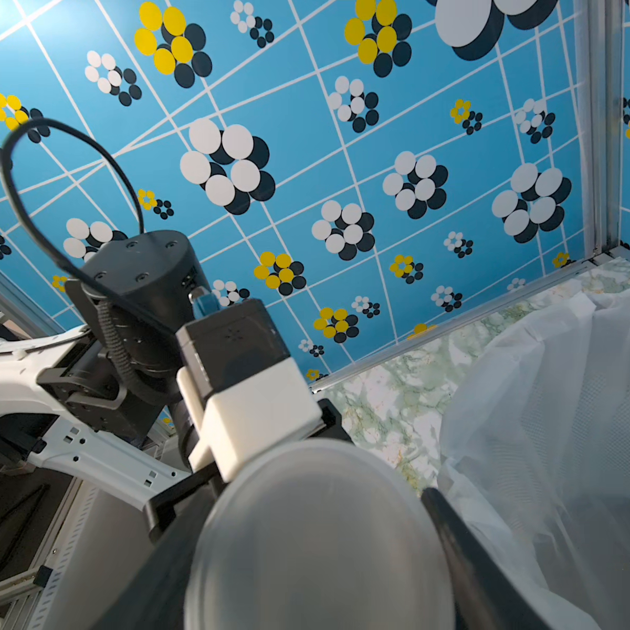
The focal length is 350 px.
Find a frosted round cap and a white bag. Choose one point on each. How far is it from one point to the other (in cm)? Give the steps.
Frosted round cap: at (358, 541), depth ≈ 7.7 cm
White bag: at (614, 478), depth ≈ 34.3 cm
Offset across the image ≈ 30.7 cm
Depth offset = 34.3 - 7.7 = 26.6 cm
Total distance = sqrt(offset across the image^2 + depth offset^2) = sqrt(30.7^2 + 26.6^2) = 40.6 cm
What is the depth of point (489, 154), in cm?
56.9
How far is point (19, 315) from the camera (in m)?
0.619
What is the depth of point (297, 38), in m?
0.471
